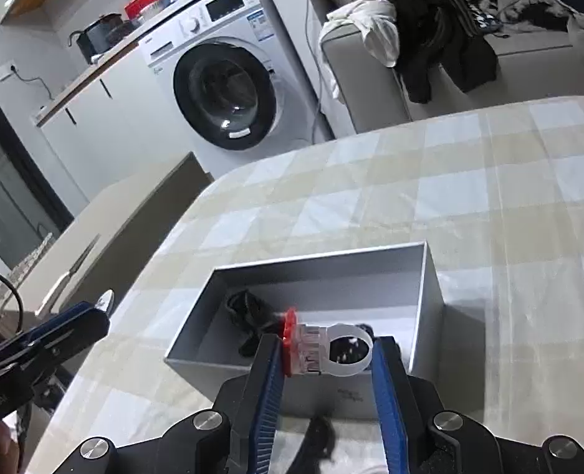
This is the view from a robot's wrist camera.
Pixel (256,426) or pixel (99,103): which one is farther away from the camera?
Pixel (99,103)

Figure out whether pixel (326,397) or pixel (86,393) is nearer the camera.
Pixel (326,397)

What's the range from the camera to pixel (62,103)?
187.9 cm

